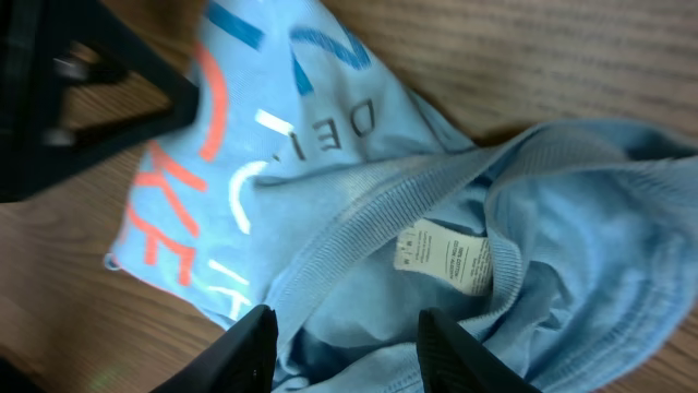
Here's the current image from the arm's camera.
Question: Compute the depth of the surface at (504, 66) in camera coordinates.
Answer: About 15 cm from the camera.

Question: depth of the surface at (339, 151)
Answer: The surface at (339, 151) sits about 15 cm away.

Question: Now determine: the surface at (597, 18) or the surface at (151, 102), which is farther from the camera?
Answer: That would be the surface at (151, 102).

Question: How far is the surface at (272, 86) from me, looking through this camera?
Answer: Depth: 15 cm.

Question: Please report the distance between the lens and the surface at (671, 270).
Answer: It's 14 cm away.

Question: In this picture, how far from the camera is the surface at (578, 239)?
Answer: Approximately 14 cm.

